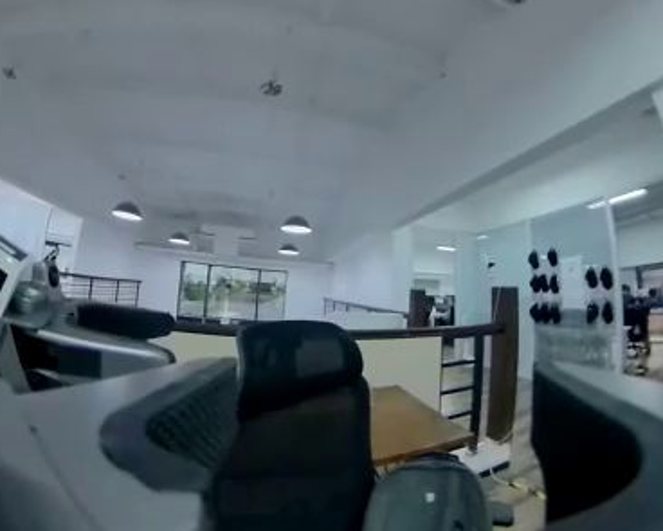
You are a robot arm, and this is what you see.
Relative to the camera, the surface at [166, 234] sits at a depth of 272.8 inches.
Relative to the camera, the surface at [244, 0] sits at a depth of 71.3 inches.
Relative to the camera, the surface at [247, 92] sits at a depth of 120.3 inches.
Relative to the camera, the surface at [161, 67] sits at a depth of 102.1 inches.
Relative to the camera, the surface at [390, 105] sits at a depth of 122.3 inches.
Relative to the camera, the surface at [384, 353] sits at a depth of 54.9 inches.
